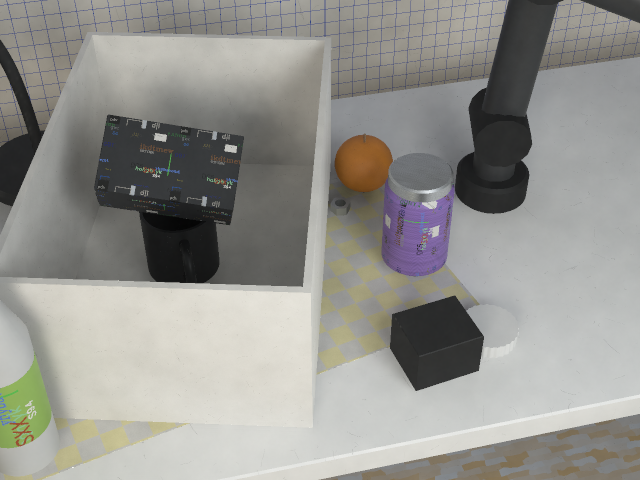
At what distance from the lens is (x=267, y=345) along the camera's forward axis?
32.16 inches

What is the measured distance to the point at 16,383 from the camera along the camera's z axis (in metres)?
0.781

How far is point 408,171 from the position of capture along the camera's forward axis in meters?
0.973

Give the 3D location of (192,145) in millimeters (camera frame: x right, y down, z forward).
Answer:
(-119, -88, 930)

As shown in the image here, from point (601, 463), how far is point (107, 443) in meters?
1.011

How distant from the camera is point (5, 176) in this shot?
3.697 feet

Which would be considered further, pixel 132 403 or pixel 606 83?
pixel 606 83

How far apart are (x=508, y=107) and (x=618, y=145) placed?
0.782 ft

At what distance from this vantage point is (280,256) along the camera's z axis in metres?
1.048

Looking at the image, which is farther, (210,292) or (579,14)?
(579,14)

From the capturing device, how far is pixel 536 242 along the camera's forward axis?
3.505 ft

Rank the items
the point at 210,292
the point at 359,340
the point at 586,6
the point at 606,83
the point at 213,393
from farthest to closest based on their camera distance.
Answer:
the point at 586,6 → the point at 606,83 → the point at 359,340 → the point at 213,393 → the point at 210,292

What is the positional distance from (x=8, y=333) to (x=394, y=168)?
403mm

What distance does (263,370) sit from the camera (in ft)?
2.750

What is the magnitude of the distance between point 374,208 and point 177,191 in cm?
27.1

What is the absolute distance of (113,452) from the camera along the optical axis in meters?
0.869

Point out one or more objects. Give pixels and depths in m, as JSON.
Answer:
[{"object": "jar", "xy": [417, 214], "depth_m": 0.966}, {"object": "mug", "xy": [179, 248], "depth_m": 0.977}]

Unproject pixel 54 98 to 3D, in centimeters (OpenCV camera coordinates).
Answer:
(-35.7, -19.0, 134.3)
